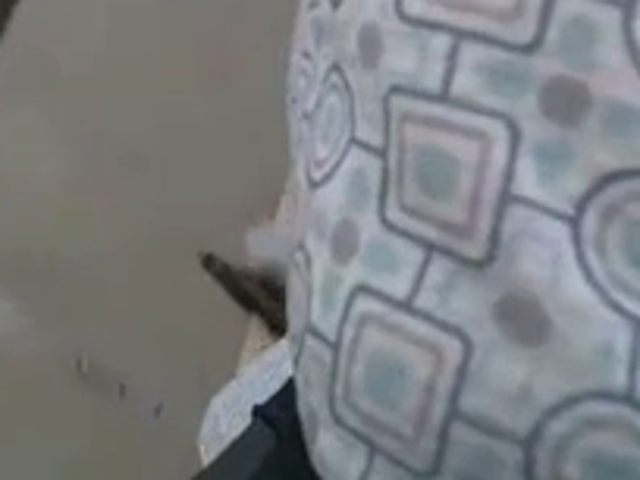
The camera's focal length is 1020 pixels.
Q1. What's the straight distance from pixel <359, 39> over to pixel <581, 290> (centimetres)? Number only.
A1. 2.3

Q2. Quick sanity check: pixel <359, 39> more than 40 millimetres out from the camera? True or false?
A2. True.

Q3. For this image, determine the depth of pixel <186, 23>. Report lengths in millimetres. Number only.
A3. 1699

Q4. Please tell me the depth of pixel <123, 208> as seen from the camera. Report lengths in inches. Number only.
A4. 62.4

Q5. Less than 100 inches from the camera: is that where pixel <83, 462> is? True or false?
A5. True.

